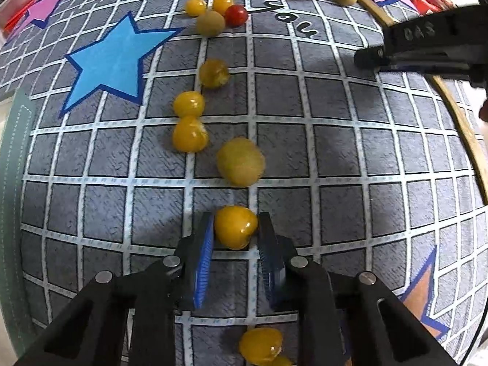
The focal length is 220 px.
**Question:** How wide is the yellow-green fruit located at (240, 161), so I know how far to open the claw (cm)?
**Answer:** 2.5 centimeters, roughly.

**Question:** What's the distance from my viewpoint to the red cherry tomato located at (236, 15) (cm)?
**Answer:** Close to 16.8 centimeters.

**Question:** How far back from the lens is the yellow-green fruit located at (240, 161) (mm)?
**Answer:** Estimated at 118 millimeters.

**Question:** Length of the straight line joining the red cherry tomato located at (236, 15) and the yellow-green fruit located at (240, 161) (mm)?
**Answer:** Roughly 138 millimeters.

